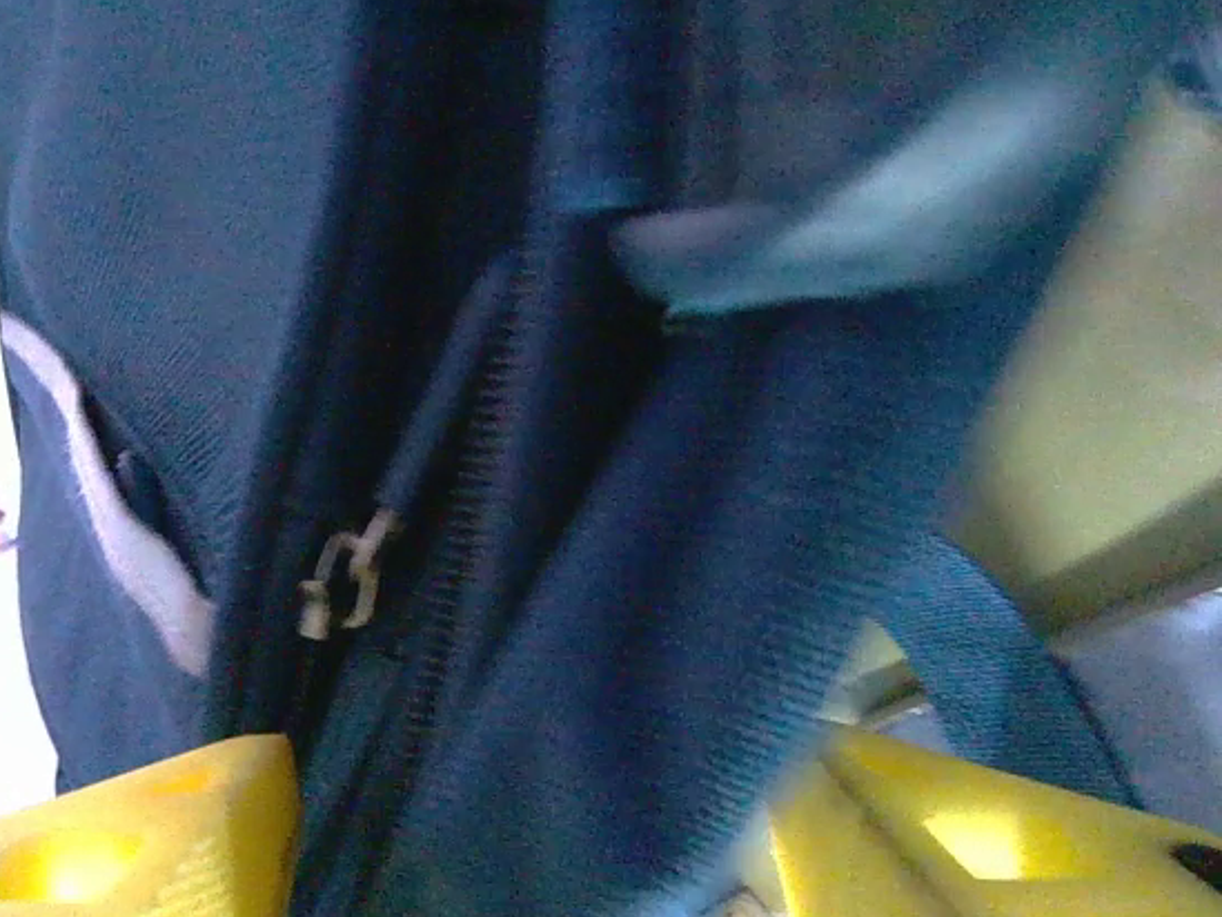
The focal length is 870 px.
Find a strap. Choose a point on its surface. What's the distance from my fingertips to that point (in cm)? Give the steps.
Where the fingertips would meet: pixel (532, 768), depth ~ 9.3 cm
Strap: pixel (1011, 711), depth ~ 12.7 cm
Ahead = object depth - fingertip depth = 12.7 - 9.3 = 3.4 cm
Right of the fingertips ~ 7.2 cm
Down from the fingertips ~ 0.5 cm
Straight-line distance = sqrt(ahead**2 + right**2 + down**2) = sqrt(3.4**2 + 7.2**2 + 0.5**2) = 8.0 cm
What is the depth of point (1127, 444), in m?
0.119
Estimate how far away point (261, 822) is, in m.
0.085
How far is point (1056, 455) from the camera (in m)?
0.127
